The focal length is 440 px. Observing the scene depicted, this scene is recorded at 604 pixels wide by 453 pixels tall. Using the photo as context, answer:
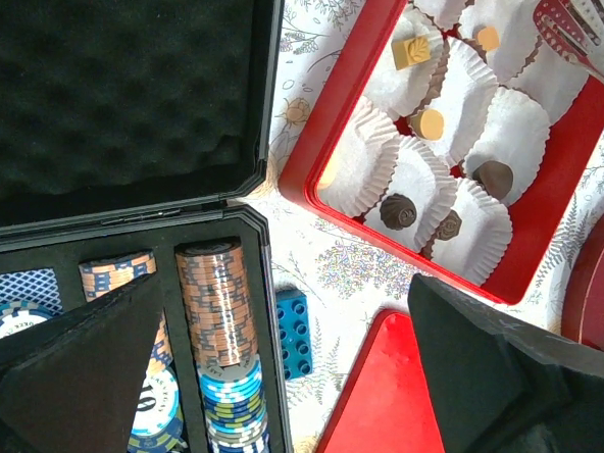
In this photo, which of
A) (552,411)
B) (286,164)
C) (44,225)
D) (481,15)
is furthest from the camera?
(481,15)

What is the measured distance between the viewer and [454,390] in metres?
0.11

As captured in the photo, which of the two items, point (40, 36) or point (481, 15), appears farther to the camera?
point (481, 15)

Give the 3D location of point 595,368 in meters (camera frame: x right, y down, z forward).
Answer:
(0.047, 0.023, 0.070)

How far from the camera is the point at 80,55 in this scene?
188 millimetres

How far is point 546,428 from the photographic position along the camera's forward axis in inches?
2.86

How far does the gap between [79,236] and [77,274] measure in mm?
22

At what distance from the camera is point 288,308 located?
0.32m

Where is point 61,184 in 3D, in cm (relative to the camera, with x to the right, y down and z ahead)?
(-12.6, -2.2, 22.7)

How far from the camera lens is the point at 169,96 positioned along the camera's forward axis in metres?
0.22

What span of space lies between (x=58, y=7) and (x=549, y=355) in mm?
203

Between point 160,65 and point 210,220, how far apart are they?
9.1 cm

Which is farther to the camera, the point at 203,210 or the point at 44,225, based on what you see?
the point at 203,210

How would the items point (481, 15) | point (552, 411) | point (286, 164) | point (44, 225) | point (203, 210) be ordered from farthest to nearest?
1. point (481, 15)
2. point (286, 164)
3. point (203, 210)
4. point (44, 225)
5. point (552, 411)

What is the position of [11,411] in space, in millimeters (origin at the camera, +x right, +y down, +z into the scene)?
(-46, 29, 67)

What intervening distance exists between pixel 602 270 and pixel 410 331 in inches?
9.20

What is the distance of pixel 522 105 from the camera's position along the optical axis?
1.211ft

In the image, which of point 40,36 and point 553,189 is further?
point 553,189

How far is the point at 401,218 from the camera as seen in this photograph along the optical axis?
34.4 centimetres

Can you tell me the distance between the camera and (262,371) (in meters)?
0.28

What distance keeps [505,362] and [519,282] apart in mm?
292

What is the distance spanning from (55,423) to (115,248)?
0.560 ft

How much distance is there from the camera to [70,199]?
0.23 meters
